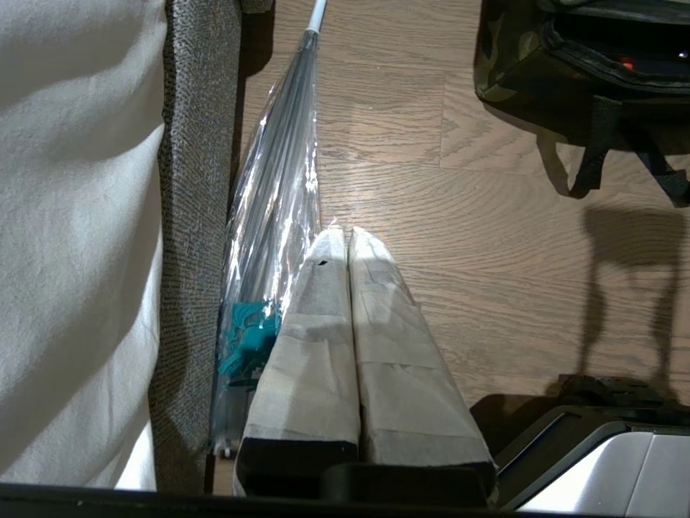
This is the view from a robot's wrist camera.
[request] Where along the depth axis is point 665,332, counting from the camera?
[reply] 0.638 metres
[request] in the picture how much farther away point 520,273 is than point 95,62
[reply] 0.443 metres
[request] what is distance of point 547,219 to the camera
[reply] 0.637 metres
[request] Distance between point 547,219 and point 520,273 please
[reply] 0.079 metres
